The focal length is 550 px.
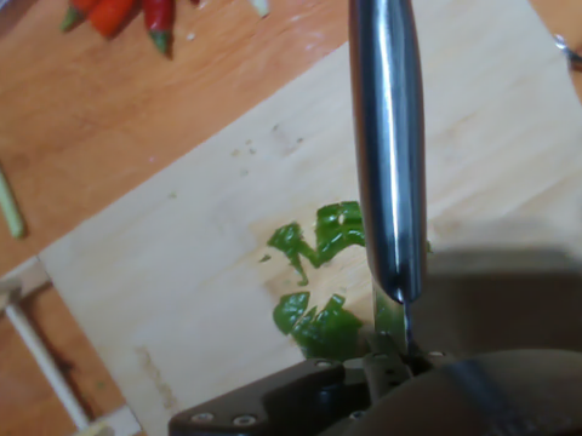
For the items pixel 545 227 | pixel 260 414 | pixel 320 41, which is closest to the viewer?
pixel 260 414

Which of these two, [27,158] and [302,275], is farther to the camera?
[27,158]

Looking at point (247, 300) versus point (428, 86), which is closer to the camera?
point (428, 86)

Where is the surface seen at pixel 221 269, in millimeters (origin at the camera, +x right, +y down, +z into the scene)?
(-43, 32, 339)

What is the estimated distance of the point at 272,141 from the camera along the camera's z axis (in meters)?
0.329

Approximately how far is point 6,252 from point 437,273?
28.6 cm

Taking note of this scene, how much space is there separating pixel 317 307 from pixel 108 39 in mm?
217

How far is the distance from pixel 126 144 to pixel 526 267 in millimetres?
258

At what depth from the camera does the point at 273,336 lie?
0.337 metres

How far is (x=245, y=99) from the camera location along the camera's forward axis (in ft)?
1.137

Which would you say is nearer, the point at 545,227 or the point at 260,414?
the point at 260,414

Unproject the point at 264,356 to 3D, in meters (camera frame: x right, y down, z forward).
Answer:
(-0.016, 0.086, 0.339)

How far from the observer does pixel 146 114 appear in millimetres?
357

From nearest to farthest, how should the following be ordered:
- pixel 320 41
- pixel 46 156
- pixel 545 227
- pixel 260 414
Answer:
pixel 260 414 → pixel 545 227 → pixel 320 41 → pixel 46 156

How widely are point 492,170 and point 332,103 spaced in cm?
9.9

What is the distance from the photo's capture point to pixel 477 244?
1.037ft

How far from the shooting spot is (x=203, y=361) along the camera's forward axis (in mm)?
346

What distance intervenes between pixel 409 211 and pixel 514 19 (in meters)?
0.207

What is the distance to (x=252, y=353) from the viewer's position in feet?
1.116

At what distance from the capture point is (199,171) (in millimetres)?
337

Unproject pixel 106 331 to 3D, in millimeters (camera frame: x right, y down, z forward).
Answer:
(-119, 73, 354)

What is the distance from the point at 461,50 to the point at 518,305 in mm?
150

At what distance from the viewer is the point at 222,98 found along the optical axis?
349mm
